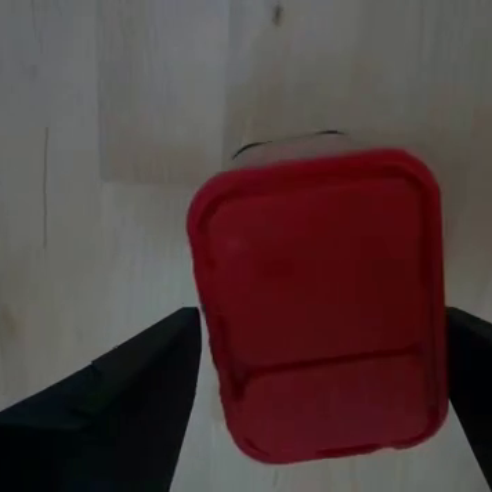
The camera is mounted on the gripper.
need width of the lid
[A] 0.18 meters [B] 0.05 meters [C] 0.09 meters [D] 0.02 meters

[B] 0.05 meters

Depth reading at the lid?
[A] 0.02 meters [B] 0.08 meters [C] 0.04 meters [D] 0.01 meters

[B] 0.08 meters

